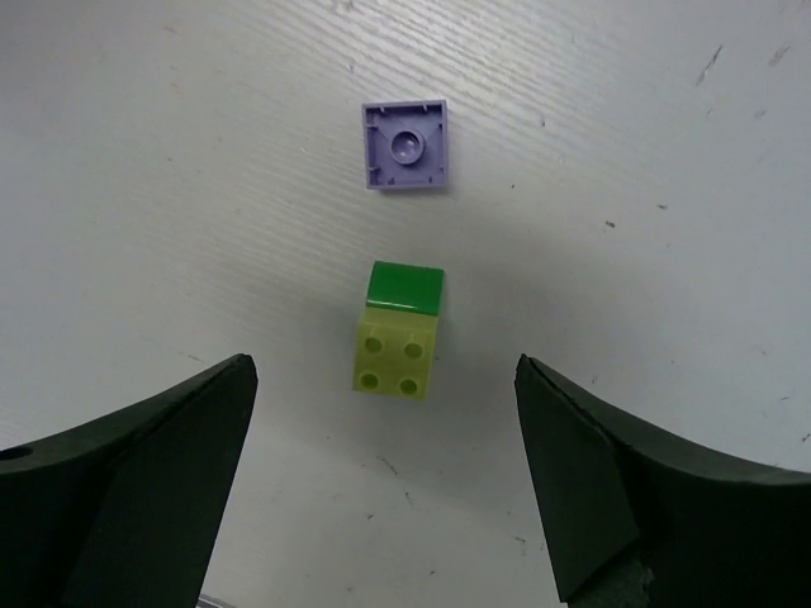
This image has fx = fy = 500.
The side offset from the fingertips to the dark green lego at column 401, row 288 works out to 0.4 centimeters to the right.
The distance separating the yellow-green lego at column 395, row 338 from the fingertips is 5.1 centimeters.
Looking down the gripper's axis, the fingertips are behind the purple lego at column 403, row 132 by 9.2 centimeters.
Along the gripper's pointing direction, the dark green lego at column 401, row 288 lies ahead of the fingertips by 6.3 centimeters.
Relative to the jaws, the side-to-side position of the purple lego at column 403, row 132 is 0.5 centimeters to the right.
